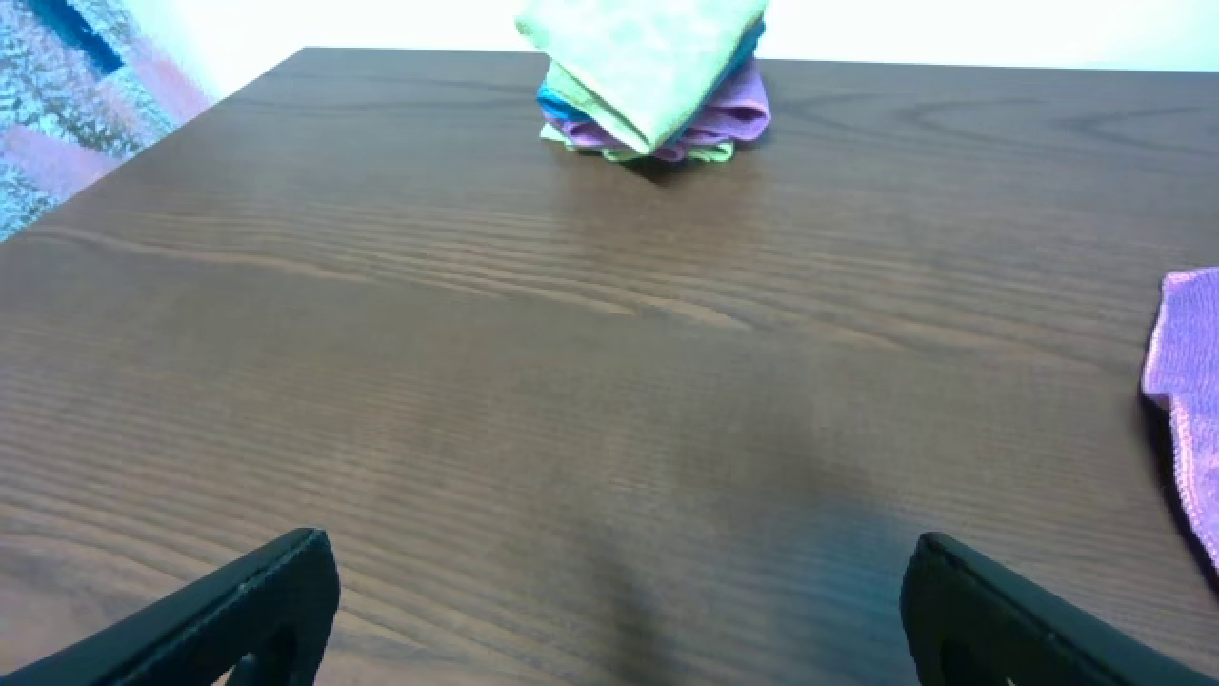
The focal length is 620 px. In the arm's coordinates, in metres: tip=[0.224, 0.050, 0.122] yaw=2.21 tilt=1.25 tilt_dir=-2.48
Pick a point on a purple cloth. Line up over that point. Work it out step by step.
Purple cloth: at (734, 117)
Spot straight below the gripper: below the image
Error right in the image ≈ 0.075 m
Error up in the image ≈ 0.364 m
Image right, in the arm's axes = (cos(yaw), sin(yaw)) = (cos(2.21), sin(2.21)) = (-0.597, 0.803)
Image up, in the arm's axes = (-sin(yaw), cos(yaw)) = (-0.803, -0.597)
Move = error right × image right + error up × image up = 0.075 × (-0.597, 0.803) + 0.364 × (-0.803, -0.597) = (-0.337, -0.157) m
Goal = tip + move = (0.224, 0.050) + (-0.337, -0.157) = (-0.113, -0.107) m
Length of the move = √((-0.337)² + (-0.157)²) = 0.372 m
Lined up already (within 0.02 m)? 0.372 ≥ 0.02, so no
